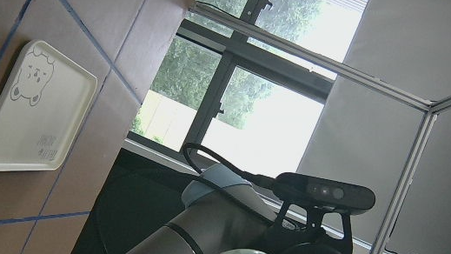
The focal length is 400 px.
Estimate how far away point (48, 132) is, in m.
0.799
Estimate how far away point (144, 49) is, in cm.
116.7
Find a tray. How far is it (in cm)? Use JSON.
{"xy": [43, 101], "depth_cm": 72.9}
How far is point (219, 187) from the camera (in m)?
0.456
